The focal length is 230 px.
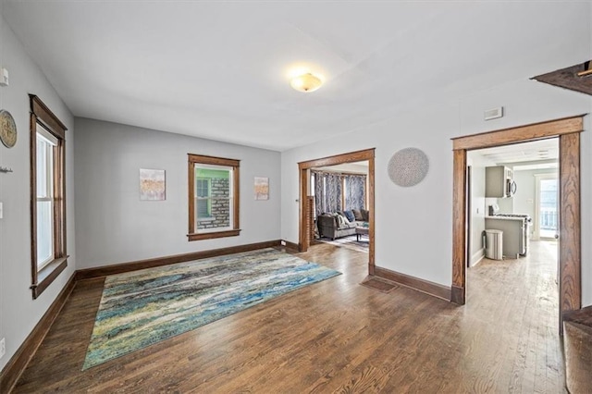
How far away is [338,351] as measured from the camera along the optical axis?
204 cm

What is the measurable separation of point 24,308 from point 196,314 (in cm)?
140

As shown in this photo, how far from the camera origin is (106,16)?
160cm

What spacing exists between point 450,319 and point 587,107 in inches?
94.6

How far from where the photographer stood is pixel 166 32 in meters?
1.77

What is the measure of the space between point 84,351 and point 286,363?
1778 millimetres

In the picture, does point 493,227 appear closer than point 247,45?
No

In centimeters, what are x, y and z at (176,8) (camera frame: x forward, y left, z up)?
(154, 79, 124)

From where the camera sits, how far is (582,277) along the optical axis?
2135 mm

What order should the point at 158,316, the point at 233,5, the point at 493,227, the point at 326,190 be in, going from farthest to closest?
the point at 326,190 → the point at 493,227 → the point at 158,316 → the point at 233,5

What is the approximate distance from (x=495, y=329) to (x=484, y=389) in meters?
1.00

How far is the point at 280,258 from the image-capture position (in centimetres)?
504

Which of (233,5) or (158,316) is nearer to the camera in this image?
(233,5)

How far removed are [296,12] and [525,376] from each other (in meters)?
3.12

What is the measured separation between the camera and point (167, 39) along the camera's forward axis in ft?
6.04

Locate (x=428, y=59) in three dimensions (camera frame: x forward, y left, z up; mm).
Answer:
(2088, -1187, 1229)

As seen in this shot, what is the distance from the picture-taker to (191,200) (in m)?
4.83

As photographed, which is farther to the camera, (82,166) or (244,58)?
(82,166)

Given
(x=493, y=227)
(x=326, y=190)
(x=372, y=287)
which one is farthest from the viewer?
(x=326, y=190)

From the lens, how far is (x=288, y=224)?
241 inches

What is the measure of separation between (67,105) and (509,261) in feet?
26.6

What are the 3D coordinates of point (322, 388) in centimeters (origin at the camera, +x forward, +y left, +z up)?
(165, -19, -136)

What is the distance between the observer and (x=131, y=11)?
61.5 inches
